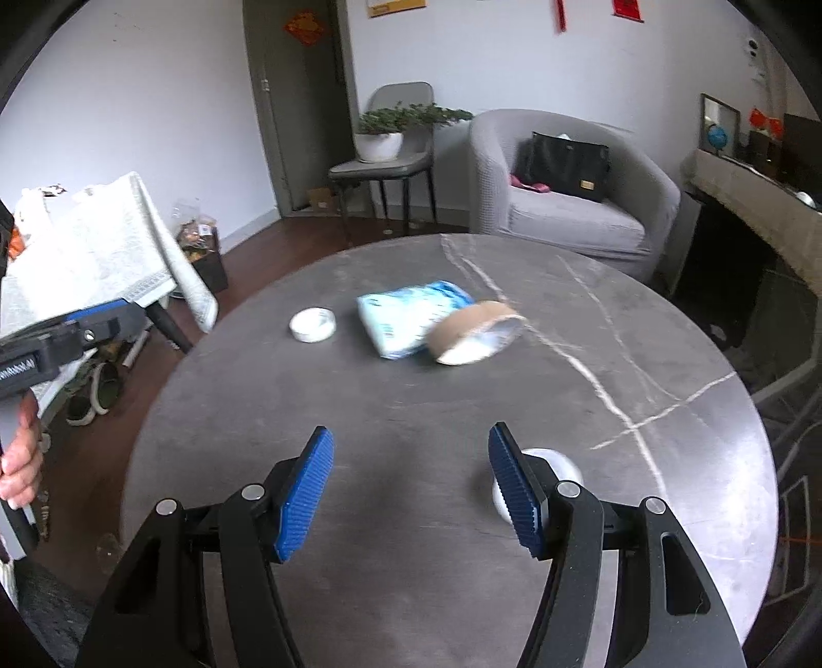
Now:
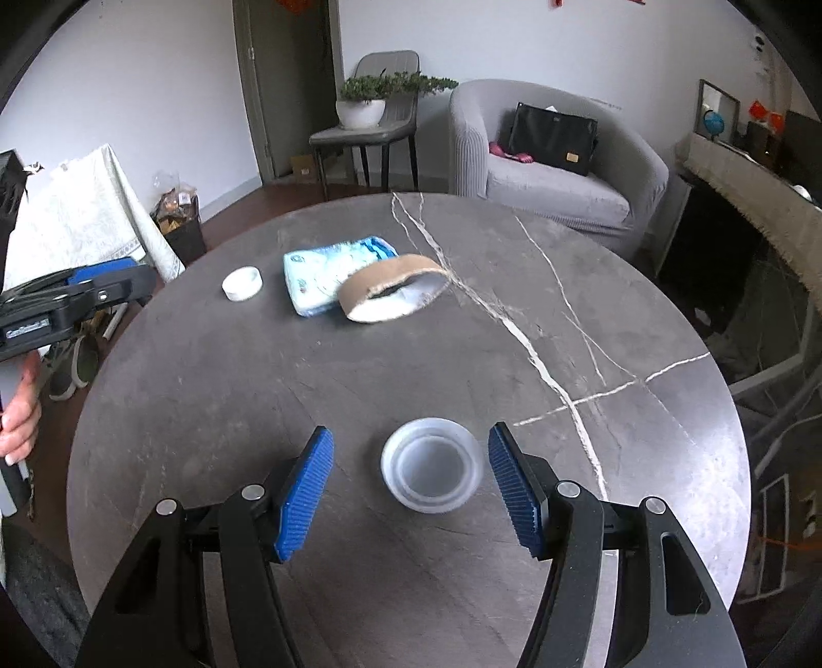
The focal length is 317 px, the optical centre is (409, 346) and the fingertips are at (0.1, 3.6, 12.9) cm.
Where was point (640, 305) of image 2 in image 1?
[676, 335]
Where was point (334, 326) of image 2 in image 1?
[420, 368]
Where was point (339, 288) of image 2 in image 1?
[427, 332]
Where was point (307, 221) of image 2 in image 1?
[361, 261]
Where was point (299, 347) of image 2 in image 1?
[389, 389]
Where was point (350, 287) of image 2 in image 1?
[440, 333]
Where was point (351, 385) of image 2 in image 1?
[449, 423]
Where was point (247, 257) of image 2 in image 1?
[309, 298]
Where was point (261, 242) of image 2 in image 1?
[318, 282]
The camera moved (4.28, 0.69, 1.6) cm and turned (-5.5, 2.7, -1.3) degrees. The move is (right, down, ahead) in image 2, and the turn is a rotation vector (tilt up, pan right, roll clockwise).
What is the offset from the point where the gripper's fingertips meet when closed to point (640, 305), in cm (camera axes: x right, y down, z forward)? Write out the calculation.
In image 1: (676, 335)
Lens distortion: too large to triangulate
Estimated depth ≈ 19.3 cm
Right of the camera ≈ 17.7 cm
Down from the camera ≈ -3.1 cm
From the fingertips = (right, down, depth) - fingertips = (17.7, -3.1, 19.3) - (0.1, 3.6, 12.9) = (17.6, -6.7, 6.4) cm
Between the fingers? no
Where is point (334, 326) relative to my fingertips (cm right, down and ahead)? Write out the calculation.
In image 1: (420, 368)
Lens distortion: small
Corrected for the turn = (420, 368) rotated by (5.5, -2.7, 1.3) degrees = (405, 338)
Shift in x = 405 - 334 = 71 px
Pixels from centre = 405 - 409 = -4 px
Depth = (focal length * move right - pixels from centre * move ahead) / shift = (317 * 4.28 - (-4) * 1.6) / 71 = (1356.76 - (-6.4)) / 71 = 1363.16 / 71 = 19.2 cm
Right of the camera ≈ -4.7 cm
Down from the camera ≈ -1.3 cm
From the fingertips = (right, down, depth) - fingertips = (-4.7, -1.3, 19.2) - (0.1, 3.6, 12.9) = (-4.8, -4.9, 6.3) cm
Between the fingers? no
